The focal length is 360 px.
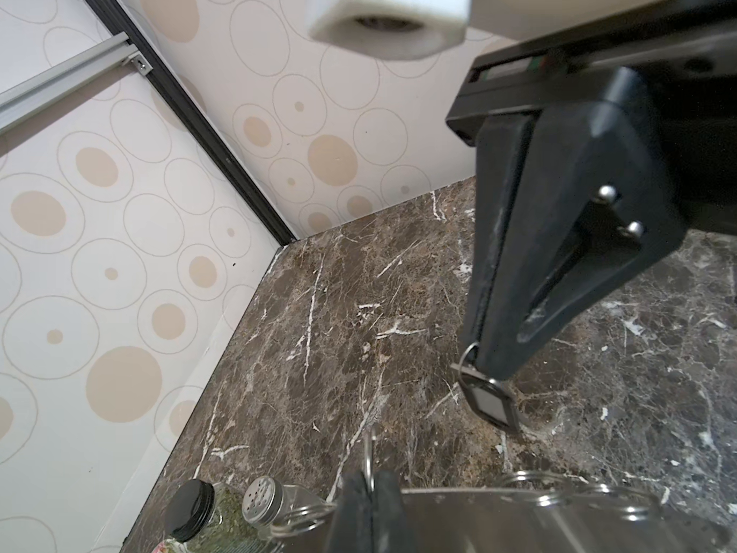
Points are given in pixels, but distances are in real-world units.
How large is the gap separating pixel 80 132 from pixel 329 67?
0.400 meters

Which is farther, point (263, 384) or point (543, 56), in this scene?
point (263, 384)

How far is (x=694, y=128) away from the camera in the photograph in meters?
0.094

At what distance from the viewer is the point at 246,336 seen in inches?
25.17

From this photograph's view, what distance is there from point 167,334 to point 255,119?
410 mm

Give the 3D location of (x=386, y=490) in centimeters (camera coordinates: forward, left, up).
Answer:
(8.1, -0.4, -4.6)

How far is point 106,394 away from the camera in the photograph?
1.696 feet

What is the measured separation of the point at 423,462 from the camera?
330mm

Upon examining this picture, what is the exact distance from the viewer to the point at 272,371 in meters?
0.535

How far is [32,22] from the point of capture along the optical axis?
0.532 m

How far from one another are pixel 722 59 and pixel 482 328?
8.4cm

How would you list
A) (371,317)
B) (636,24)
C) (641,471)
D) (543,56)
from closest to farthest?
(636,24)
(543,56)
(641,471)
(371,317)

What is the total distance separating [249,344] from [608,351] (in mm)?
516

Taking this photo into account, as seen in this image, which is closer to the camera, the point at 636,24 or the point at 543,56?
the point at 636,24

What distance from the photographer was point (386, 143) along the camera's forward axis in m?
0.681

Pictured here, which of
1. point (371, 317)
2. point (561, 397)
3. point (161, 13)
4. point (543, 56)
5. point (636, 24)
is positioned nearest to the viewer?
point (636, 24)

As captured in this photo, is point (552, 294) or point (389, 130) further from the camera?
point (389, 130)

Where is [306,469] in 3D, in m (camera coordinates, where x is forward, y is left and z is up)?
(0.391, 0.068, -0.199)

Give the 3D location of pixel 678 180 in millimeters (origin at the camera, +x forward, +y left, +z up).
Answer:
(109, -94, 27)

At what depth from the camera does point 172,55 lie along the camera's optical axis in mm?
662

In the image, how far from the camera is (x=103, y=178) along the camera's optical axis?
0.572 meters

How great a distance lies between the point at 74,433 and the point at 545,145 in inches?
24.60

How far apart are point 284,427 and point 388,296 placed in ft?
0.695
